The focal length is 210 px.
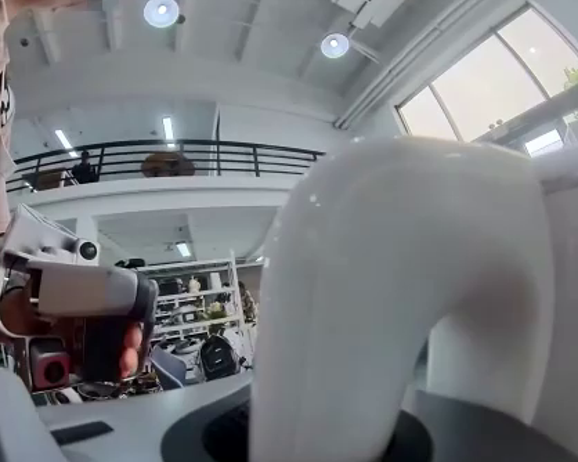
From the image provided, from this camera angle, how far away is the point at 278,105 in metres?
3.662

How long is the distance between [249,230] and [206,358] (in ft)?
9.335

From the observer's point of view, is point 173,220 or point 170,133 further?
point 170,133

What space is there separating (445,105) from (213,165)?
3813 mm

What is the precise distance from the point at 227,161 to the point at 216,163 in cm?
19.2

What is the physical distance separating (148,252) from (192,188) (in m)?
1.968

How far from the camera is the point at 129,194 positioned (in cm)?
234.8

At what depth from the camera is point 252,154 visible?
3157mm

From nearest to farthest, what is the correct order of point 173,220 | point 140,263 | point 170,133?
point 140,263, point 173,220, point 170,133

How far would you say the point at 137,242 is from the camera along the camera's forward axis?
330.3 centimetres

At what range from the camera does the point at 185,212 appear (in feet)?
8.764

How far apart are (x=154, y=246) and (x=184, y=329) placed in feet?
6.385

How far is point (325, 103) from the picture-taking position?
13.073 feet

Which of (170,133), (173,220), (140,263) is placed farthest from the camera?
(170,133)

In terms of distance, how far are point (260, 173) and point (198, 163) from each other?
38.18 inches

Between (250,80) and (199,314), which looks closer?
(199,314)

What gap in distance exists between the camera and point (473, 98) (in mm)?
2193

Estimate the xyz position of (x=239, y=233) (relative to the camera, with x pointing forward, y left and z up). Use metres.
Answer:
(3.792, 0.901, -0.031)

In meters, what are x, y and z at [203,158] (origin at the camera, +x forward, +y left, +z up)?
(3.105, 1.320, 1.140)

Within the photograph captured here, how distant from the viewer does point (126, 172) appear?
266.6cm

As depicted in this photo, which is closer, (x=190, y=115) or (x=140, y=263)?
(x=140, y=263)

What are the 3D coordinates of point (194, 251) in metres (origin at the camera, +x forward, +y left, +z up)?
(4.230, 2.012, -0.396)

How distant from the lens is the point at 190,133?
406.3cm
